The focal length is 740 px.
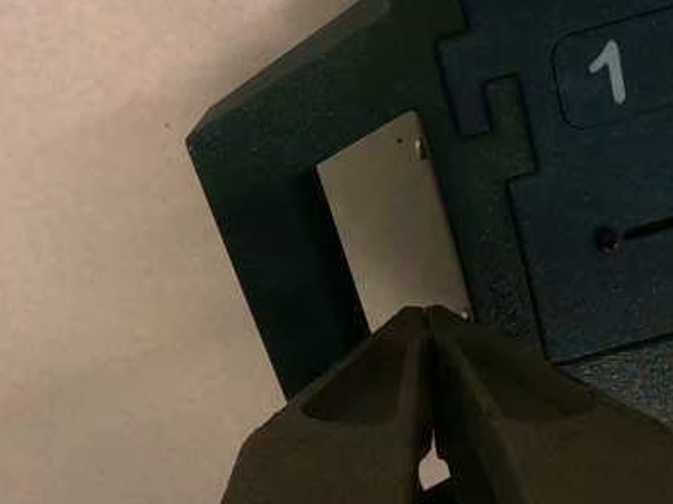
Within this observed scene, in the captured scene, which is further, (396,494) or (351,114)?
(351,114)

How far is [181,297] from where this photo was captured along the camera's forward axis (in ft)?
0.741

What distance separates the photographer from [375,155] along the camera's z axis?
204 millimetres

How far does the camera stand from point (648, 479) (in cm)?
7.4

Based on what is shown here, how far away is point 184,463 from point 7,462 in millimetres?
58

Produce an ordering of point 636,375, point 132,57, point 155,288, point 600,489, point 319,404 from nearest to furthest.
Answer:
point 600,489 < point 319,404 < point 636,375 < point 132,57 < point 155,288

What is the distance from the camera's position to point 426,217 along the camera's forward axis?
0.692 feet

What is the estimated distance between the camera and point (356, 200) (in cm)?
21.1

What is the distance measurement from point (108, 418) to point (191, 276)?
0.059 m

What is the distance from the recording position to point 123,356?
235 mm

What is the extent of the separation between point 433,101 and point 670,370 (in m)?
0.066

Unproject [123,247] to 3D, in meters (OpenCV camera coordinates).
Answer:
(-0.062, -0.002, 0.219)

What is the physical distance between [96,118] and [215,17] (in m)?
0.043

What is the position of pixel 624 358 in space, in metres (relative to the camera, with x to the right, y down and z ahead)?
(0.050, 0.019, 0.128)

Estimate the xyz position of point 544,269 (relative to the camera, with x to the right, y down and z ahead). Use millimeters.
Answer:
(34, 3, 120)

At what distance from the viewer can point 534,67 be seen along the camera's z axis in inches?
4.13

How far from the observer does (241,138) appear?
110mm

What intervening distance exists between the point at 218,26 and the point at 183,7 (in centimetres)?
1.0

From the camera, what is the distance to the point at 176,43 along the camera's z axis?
193 mm

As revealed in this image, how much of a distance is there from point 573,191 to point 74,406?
18.6 centimetres

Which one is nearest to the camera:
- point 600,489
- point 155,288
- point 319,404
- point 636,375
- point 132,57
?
point 600,489

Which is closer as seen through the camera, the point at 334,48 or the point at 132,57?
the point at 334,48

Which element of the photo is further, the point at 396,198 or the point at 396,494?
the point at 396,198
